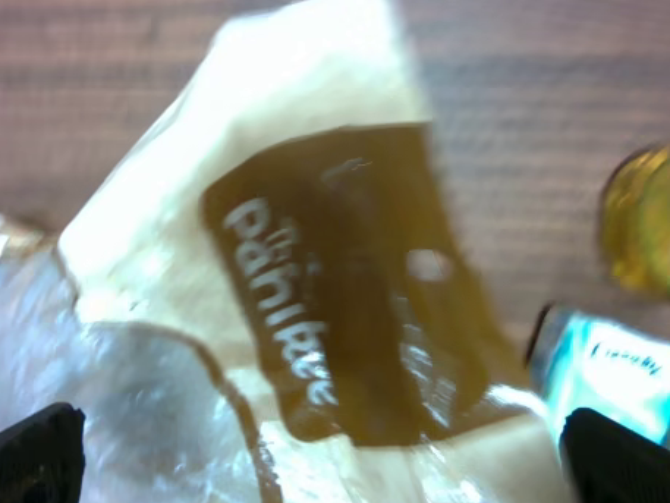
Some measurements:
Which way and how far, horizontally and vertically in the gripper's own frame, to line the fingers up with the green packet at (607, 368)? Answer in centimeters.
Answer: right: 10.5 / down: 4.4
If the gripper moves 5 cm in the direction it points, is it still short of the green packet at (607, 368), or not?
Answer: Yep.
